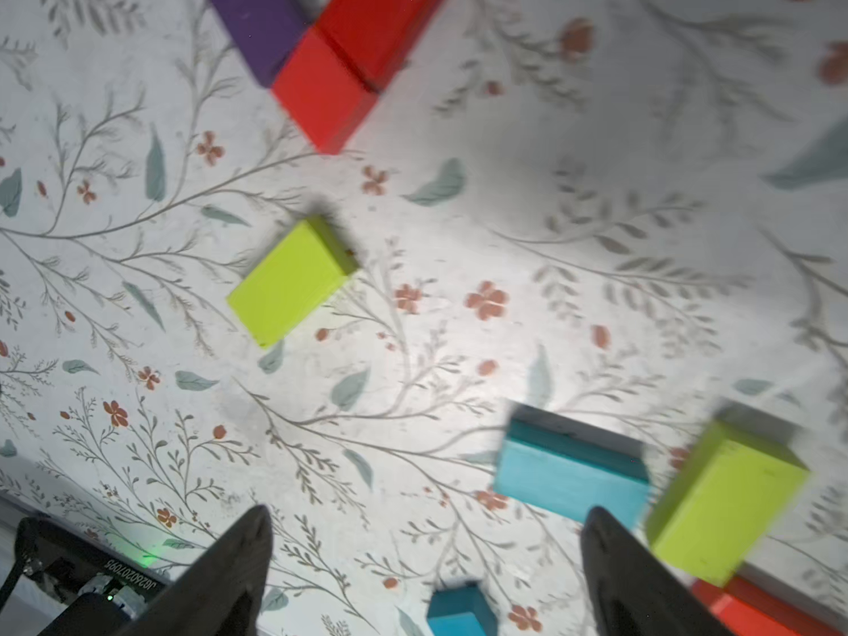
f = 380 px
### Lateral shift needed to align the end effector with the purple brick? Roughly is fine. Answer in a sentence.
Seen from the wrist camera, the purple brick is offset from the fingertips by 3 inches to the left.

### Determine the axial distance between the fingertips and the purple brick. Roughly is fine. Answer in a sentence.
The along-axis distance from the fingertips to the purple brick works out to 5 inches.

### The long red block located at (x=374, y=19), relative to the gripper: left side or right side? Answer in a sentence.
The long red block located at (x=374, y=19) lies to the gripper's left.

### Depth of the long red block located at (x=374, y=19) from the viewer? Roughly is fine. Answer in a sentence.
Along the camera's viewing axis, the long red block located at (x=374, y=19) is 5 inches out.

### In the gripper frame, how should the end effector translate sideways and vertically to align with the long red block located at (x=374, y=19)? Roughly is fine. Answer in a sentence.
To center the long red block located at (x=374, y=19) on the tool axis, the gripper moves 1 inch to the left and 4 inches up.

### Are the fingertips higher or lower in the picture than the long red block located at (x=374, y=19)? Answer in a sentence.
The fingertips are lower in the picture.

